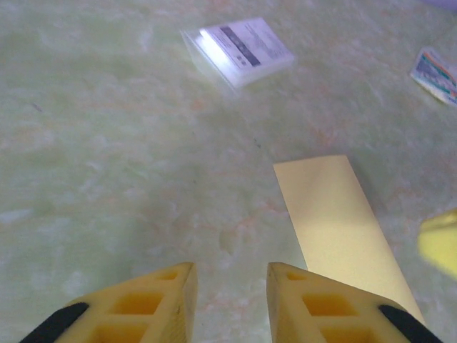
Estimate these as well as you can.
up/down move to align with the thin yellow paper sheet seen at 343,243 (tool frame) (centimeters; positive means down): 11.9
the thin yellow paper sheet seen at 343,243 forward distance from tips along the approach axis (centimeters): 13.5
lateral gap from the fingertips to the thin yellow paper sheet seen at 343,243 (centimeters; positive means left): -10.7
